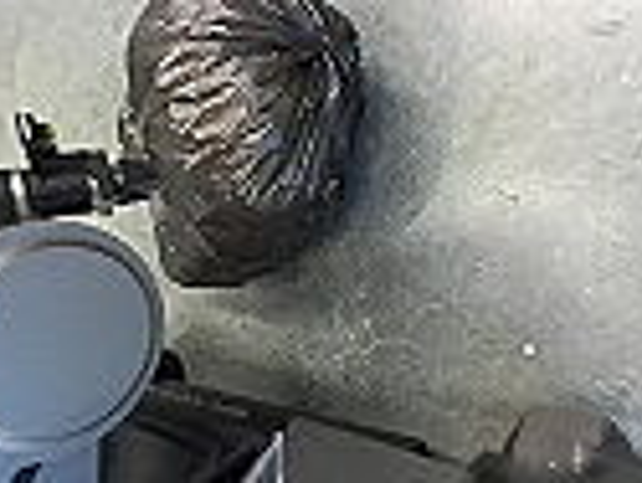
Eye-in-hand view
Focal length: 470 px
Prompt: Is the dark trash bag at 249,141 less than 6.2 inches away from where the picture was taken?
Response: No.

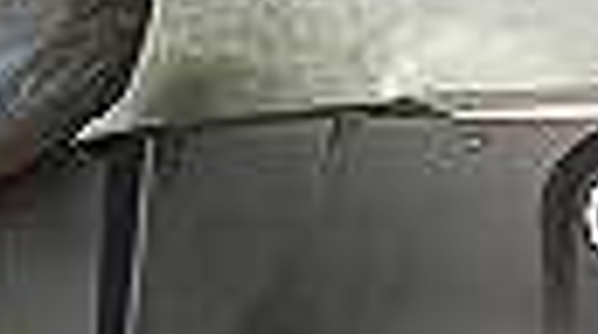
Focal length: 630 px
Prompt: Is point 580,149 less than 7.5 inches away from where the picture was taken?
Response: No.

